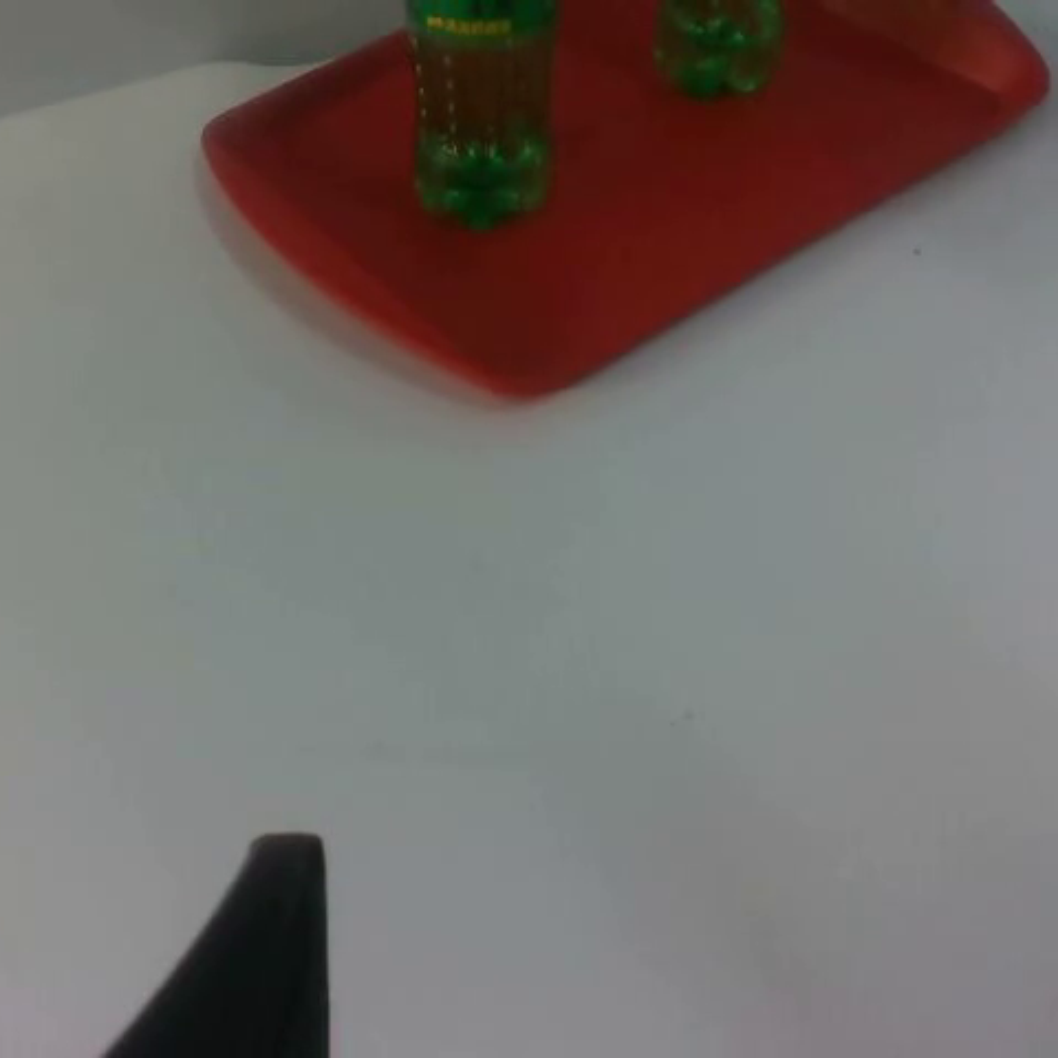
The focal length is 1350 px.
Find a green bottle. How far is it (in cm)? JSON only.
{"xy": [717, 45], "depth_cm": 67.2}
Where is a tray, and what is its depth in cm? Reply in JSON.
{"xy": [684, 197], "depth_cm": 63.8}
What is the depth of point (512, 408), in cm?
55.9
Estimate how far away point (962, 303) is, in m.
0.580
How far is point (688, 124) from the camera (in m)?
0.675
